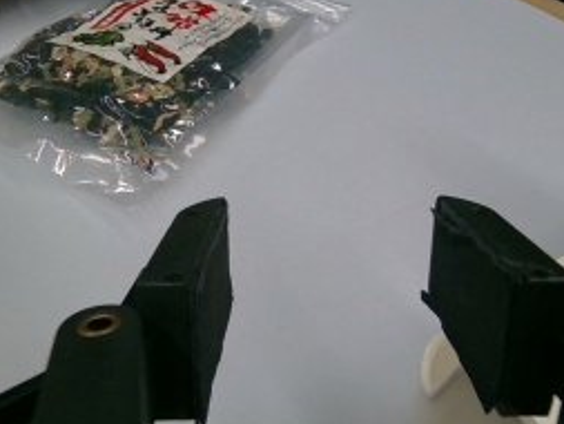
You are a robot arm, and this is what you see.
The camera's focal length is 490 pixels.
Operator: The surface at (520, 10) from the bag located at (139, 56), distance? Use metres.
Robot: Around 0.336 metres
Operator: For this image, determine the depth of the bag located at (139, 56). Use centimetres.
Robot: Around 32.4 centimetres
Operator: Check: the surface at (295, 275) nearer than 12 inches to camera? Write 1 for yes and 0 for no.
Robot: 1
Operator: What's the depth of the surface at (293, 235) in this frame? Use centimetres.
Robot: Around 25.2 centimetres
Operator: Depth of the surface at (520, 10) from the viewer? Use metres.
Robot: Around 0.426 metres
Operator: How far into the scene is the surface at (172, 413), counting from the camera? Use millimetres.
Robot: Around 74 millimetres
